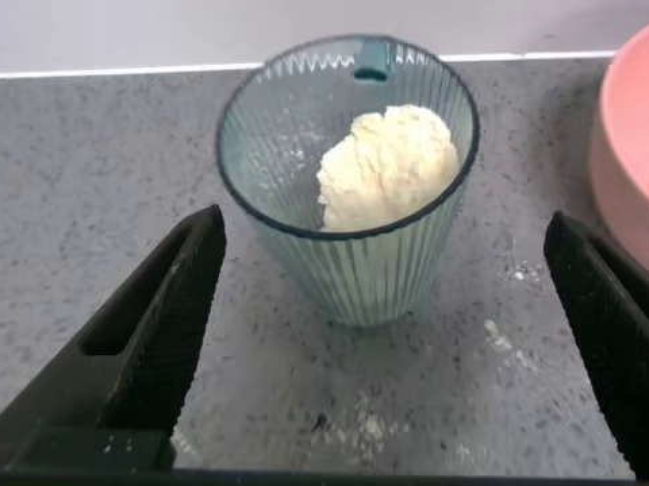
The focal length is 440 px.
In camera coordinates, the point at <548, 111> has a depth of 265 millimeters.
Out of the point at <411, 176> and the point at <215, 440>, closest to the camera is the point at <411, 176>.
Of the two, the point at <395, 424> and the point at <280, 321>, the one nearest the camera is the point at <395, 424>.
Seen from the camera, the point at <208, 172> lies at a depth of 282 millimeters.
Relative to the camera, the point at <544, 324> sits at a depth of 205 millimeters.
